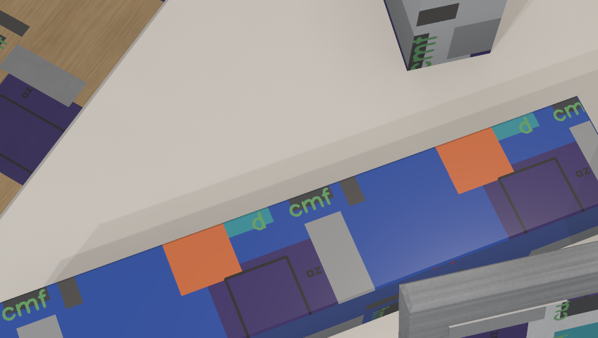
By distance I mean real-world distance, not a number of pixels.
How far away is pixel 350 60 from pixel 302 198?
0.294 feet

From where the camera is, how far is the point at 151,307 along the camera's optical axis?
42.2cm

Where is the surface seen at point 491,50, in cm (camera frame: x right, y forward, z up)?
(8.0, 51.2, 4.9)

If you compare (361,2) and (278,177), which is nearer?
(278,177)

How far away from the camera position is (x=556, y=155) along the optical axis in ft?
1.48

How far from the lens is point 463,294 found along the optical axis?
26.4 cm

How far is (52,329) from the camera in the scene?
0.42 meters

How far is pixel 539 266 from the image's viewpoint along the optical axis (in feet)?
0.88

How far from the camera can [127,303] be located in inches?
16.64

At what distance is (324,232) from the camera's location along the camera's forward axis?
0.43 m

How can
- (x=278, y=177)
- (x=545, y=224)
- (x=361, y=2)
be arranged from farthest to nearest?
1. (x=361, y=2)
2. (x=278, y=177)
3. (x=545, y=224)

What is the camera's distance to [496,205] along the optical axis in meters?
0.44

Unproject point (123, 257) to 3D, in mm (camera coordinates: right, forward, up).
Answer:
(-67, 470, -34)

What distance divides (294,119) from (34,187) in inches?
4.18

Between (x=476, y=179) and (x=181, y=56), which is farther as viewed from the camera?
(x=181, y=56)

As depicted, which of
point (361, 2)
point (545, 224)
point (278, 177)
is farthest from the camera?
point (361, 2)

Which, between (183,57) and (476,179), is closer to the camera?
(476,179)

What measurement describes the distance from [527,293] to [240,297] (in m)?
0.17

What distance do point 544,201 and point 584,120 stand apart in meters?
0.04

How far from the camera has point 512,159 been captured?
449 mm

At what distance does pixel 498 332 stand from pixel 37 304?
19.9 cm

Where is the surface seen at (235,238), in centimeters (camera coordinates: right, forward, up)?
(-2.2, 43.4, -2.4)

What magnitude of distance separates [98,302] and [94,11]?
48.98 inches
